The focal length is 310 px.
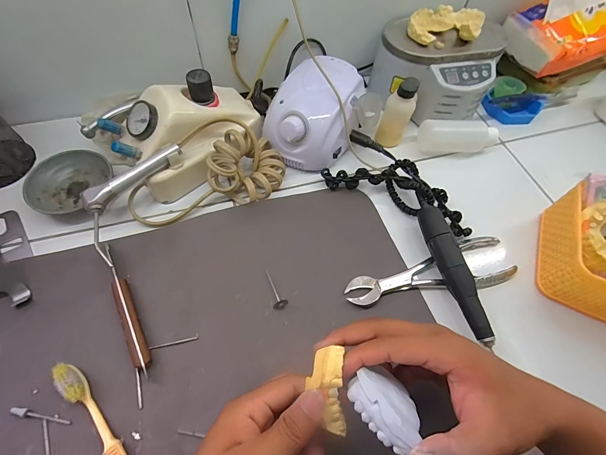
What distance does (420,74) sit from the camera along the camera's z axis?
0.424 metres

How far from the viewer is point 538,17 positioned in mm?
463

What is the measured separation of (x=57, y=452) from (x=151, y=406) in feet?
0.235

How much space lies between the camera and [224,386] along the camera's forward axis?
0.277 m

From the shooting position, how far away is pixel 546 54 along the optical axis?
0.455 metres

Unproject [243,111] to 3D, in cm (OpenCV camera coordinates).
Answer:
(-7.5, -14.7, 39.7)

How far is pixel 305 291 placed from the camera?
0.329 metres

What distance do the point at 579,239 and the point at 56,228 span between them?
1.822 ft

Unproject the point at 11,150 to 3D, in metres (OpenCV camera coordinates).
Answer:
(-0.356, -0.094, 0.384)

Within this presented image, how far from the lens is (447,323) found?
1.054 feet

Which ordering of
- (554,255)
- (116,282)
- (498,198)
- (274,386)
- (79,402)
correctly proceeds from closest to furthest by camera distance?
(274,386)
(79,402)
(116,282)
(554,255)
(498,198)

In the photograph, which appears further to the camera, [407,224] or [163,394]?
[407,224]

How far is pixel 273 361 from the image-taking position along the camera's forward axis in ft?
0.958

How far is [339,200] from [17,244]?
1.194 ft

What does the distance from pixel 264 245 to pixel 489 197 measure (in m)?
0.384

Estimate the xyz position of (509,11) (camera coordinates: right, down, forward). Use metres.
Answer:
(0.312, -0.326, 0.475)

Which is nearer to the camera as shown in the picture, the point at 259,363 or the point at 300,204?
the point at 259,363

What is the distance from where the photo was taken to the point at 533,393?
0.709 feet

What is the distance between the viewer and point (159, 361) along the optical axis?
0.286 m

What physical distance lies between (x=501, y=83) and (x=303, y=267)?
1.435 ft

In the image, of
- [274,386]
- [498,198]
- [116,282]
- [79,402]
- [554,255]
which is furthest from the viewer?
[498,198]

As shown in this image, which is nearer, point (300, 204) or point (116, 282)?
point (116, 282)

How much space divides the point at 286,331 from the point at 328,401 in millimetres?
103
